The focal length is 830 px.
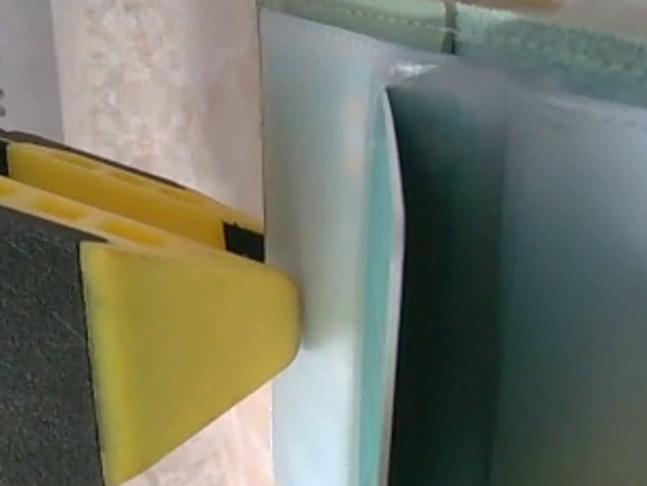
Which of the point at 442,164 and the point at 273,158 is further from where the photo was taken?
the point at 273,158

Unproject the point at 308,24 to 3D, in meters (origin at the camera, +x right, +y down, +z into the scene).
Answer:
(-0.002, -0.033, 0.125)

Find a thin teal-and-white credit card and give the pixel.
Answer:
[390,323]

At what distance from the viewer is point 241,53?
0.191m

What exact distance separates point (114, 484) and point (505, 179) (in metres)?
0.070

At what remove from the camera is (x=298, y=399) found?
147 millimetres

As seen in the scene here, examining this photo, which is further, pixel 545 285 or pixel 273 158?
pixel 273 158

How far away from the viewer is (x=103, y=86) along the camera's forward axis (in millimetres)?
390

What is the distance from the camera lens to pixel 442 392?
0.345 feet

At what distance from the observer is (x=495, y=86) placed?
0.301 feet

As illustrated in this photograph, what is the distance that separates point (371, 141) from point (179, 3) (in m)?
0.147

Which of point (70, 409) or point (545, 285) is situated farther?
point (70, 409)

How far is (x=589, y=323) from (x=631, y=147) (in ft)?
0.060

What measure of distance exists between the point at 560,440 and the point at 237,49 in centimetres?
13.2

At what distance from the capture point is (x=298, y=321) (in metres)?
0.137

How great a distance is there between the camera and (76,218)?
12.2 cm

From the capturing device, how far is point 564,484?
0.086 m

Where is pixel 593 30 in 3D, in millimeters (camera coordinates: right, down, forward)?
(27, -21, 80)
